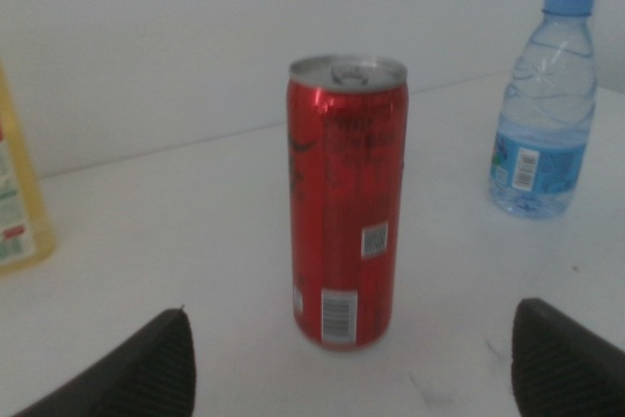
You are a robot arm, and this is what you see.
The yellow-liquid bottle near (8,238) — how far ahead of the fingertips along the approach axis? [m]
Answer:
0.202 metres
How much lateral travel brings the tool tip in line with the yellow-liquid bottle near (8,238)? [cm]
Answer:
20.7 centimetres to the left
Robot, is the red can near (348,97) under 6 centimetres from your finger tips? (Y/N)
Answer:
N
